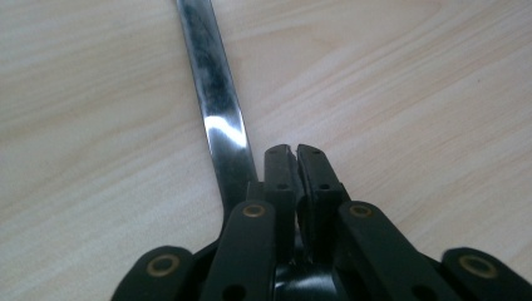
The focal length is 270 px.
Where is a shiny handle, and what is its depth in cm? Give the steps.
Location: (216, 107)
Edges: (201, 110), (238, 102)
Apparent span = √((238 − 201)² + (110 − 102)²) = 38 px
Physical span ≈ 1.7 cm
Distance = focal length × physical span ÷ apparent span = 270 × 1.7 ÷ 38 = 12.1 cm
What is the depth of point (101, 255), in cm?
10.9
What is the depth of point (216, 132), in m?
0.106
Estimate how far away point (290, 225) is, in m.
0.076
